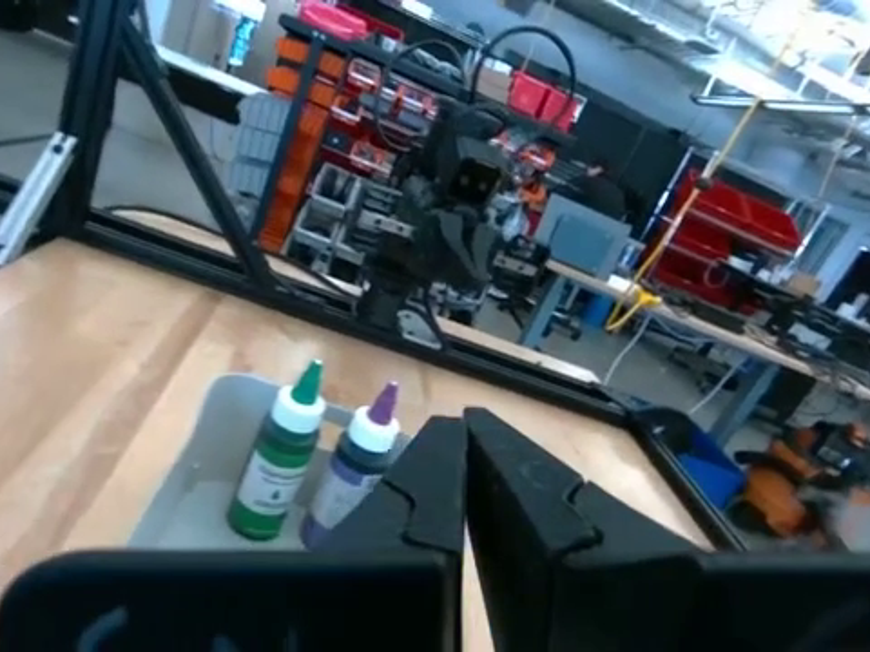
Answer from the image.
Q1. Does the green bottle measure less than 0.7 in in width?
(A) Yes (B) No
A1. (B)

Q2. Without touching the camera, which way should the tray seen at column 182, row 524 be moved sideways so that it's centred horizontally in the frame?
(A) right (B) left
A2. (A)

